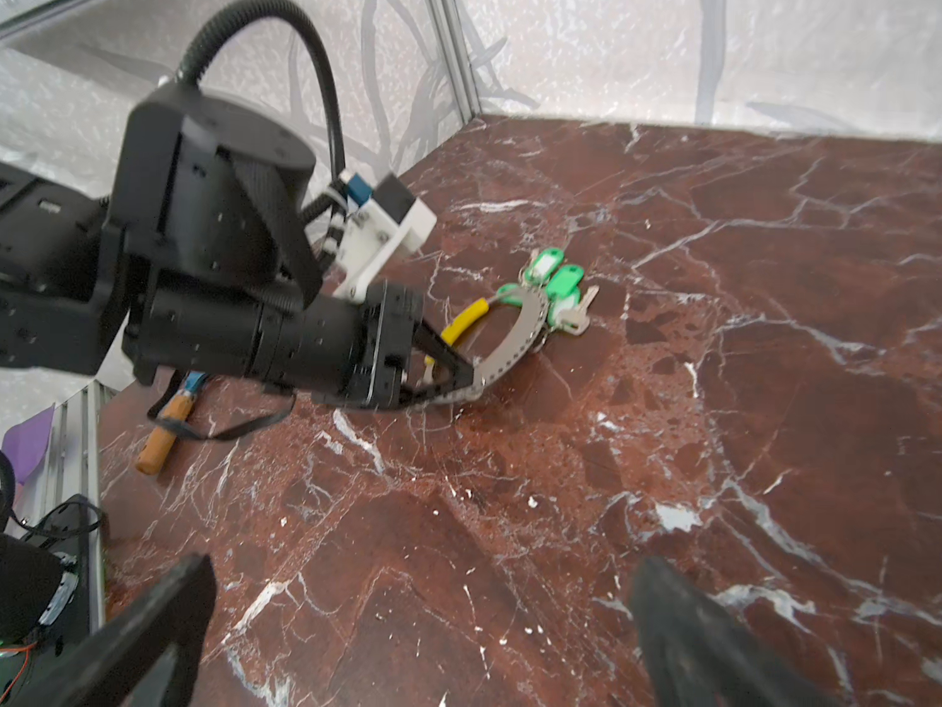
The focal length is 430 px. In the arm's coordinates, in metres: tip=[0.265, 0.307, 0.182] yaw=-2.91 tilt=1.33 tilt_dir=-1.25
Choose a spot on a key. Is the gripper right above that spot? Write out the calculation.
Key: at (572, 319)
Going straight down, the gripper lands: below the image
Error right in the image: about 0.078 m
Error up in the image: about 0.228 m
Image right, in the arm's axes = (cos(yaw), sin(yaw)) = (cos(-2.91), sin(-2.91)) = (-0.973, -0.230)
Image up, in the arm's axes = (-sin(yaw), cos(yaw)) = (0.230, -0.973)
Move = error right * image right + error up * image up = 0.078 * (-0.973, -0.230) + 0.228 * (0.230, -0.973) = (-0.023, -0.240) m
Goal = tip + move = (0.265, 0.307) + (-0.023, -0.240) = (0.242, 0.067) m
Distance to move = sqrt((-0.023)^2 + (-0.240)^2) = 0.241 m
Lined up (within 0.02 m)? 0.241 >= 0.02, so no
